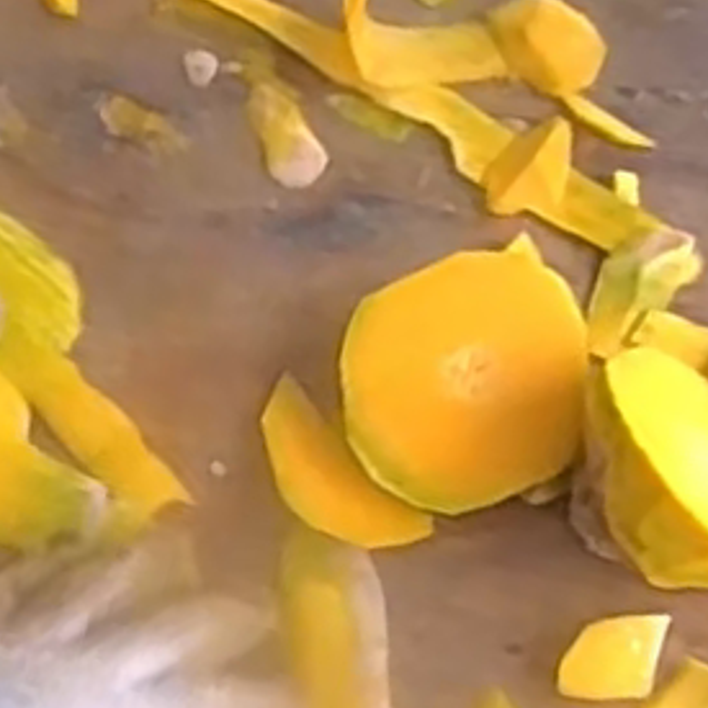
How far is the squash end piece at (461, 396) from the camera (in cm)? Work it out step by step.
Edges: (461, 253), (461, 516)
True size ≈ 8.3 cm
Size in pixels = 516 − 253 = 263 px
Focal length ≈ 1510 px
Depth = focal length × true size ÷ size in pixels = 1510 × 8.3 ÷ 263 = 47.7 cm
